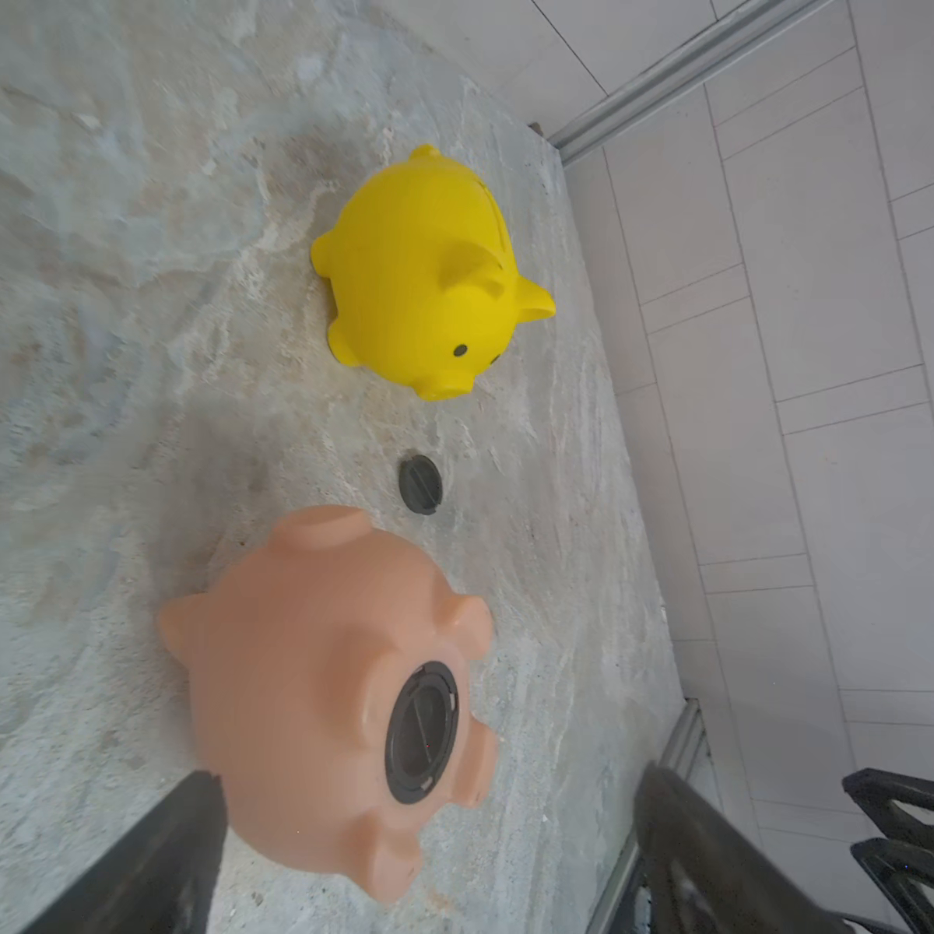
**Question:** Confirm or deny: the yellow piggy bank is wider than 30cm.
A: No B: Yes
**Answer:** A

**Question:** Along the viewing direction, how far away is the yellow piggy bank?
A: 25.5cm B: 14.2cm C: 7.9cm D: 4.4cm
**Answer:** A

